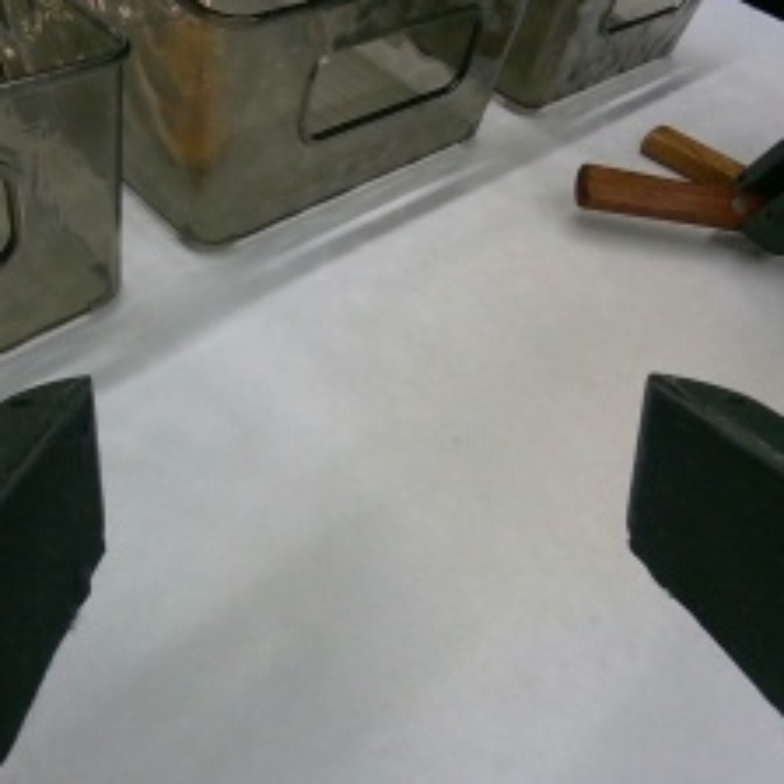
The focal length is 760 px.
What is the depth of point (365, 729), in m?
0.155
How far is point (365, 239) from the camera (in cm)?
26.4
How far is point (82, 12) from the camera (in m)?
0.177
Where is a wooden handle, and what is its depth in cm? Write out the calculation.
Pixel: (614, 190)
Opposite edges: (580, 185), (753, 213)
Span in pixels = sqrt((753 - 580)^2 + (213 - 185)^2) = 175 px
Real span: about 6.9 cm
Distance from the camera = focal length * real span / span in pixels = 760 * 6.9 / 175 = 30.0 cm
